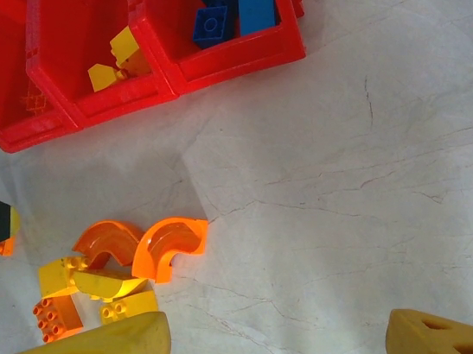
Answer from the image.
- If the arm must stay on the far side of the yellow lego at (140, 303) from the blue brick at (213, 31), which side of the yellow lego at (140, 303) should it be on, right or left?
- left
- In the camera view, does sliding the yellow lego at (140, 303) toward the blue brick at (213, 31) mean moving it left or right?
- right
